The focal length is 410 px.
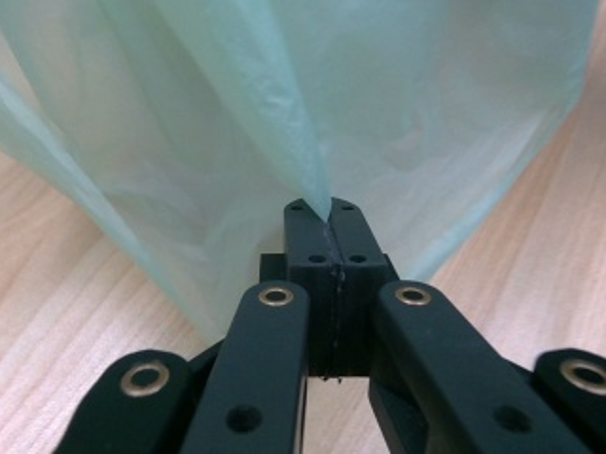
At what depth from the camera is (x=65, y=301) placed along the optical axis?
0.159 metres

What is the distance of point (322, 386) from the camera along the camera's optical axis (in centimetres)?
14.5

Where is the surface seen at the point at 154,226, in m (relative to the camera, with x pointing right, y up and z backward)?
(-0.067, 0.000, -0.181)

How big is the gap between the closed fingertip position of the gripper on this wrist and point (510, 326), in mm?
96

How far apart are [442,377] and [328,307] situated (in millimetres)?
33

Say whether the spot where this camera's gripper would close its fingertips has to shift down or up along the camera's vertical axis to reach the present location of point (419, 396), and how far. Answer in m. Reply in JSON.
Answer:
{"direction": "down", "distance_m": 0.017}

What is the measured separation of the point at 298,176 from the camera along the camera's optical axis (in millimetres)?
134

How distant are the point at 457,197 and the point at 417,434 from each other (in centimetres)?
15.4

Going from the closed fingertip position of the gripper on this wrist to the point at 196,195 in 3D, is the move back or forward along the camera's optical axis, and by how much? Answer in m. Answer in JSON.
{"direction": "forward", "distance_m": 0.072}

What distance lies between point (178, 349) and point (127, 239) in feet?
0.184

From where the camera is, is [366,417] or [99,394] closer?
[99,394]

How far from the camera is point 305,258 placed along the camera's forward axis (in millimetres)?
88

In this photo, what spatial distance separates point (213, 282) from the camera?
0.553 ft

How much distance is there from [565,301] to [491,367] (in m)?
0.139

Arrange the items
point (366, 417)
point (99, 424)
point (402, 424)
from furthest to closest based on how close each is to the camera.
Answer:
point (366, 417) > point (402, 424) > point (99, 424)

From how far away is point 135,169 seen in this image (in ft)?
0.627

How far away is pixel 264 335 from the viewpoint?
0.066m

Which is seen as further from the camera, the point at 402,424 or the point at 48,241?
the point at 48,241

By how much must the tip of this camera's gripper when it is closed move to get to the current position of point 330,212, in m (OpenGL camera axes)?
(0.003, 0.012, -0.011)

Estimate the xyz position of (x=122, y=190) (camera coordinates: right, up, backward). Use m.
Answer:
(-0.085, 0.017, -0.190)

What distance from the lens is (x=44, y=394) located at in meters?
0.138

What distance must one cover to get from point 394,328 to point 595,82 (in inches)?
11.31

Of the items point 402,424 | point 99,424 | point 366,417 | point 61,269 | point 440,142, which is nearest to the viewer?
point 99,424

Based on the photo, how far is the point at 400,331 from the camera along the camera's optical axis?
68 millimetres

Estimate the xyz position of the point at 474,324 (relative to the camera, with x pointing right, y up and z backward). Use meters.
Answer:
(0.067, -0.038, -0.163)

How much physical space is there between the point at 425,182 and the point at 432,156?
0.057 feet

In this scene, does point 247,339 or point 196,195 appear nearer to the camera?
point 247,339
